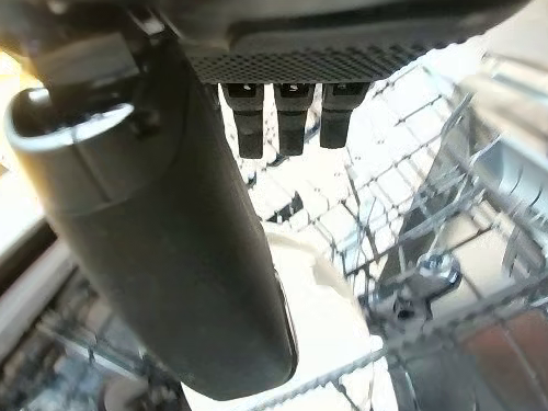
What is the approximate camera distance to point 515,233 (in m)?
0.233

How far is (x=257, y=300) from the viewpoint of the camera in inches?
3.34

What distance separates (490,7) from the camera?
0.053 metres

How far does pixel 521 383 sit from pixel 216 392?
0.229 metres

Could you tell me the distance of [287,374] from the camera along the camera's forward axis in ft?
0.366

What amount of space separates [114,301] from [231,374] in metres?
0.043

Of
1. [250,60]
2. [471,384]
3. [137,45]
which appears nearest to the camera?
[137,45]

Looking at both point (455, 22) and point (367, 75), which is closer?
point (455, 22)

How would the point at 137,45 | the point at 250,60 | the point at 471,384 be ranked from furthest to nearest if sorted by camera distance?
the point at 471,384 > the point at 250,60 > the point at 137,45

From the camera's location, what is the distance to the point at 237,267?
77mm

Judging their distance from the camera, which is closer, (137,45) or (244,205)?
(137,45)

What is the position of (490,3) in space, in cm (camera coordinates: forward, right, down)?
(5.2, 3.3, -3.1)

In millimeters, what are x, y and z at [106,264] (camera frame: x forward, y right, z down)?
(65, -33, 12)

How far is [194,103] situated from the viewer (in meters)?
0.060

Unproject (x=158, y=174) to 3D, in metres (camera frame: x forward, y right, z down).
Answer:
(0.057, -0.020, -0.005)

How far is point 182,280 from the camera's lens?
0.228ft

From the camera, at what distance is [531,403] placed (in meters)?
0.214

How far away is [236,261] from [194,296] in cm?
1.2

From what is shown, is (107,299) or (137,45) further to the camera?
(107,299)

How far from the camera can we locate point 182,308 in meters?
0.074

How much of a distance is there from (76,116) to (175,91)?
16mm

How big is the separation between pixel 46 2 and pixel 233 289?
0.204 ft
